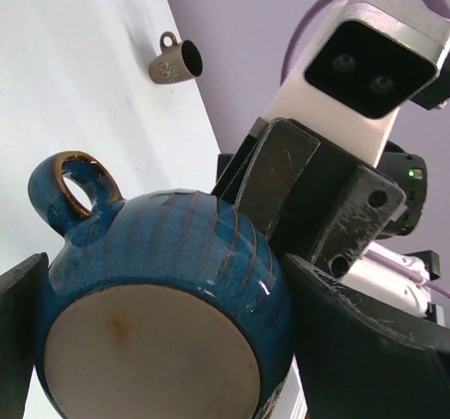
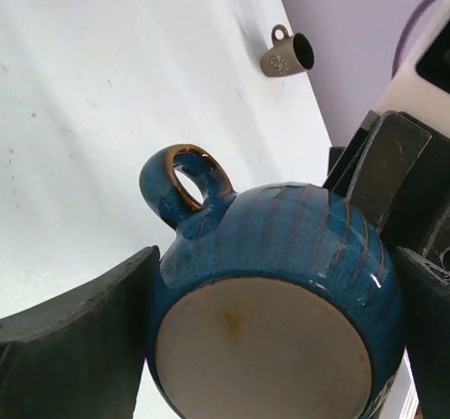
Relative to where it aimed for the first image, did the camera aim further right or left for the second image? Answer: Left.
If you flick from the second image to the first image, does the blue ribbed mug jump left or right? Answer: Left.
